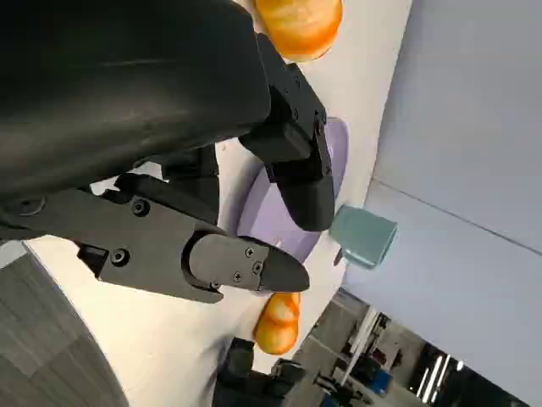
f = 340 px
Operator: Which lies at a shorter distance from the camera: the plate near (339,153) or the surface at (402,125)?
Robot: The plate near (339,153)
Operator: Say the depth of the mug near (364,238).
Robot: 54.9 cm
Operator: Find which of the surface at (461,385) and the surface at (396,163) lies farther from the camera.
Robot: The surface at (461,385)
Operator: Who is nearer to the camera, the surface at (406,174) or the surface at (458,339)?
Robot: The surface at (406,174)
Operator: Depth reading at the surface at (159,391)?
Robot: 31.3 cm
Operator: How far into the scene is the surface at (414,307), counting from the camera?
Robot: 79.7 cm
